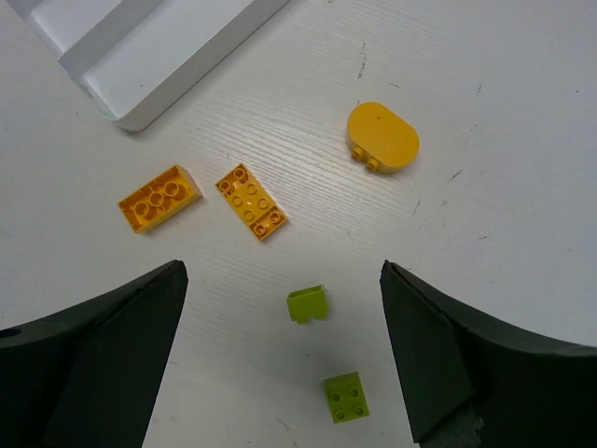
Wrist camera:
I need to move sideways to line up with the small green brick at <307, 304>, and the move is 0.5 inches right.
Along the tool axis, the small green brick at <307, 304> sits beyond the tool tip by 2.3 inches.
The straight-line distance between the gripper tips and the square green brick at <344, 397> is 8.1 inches.
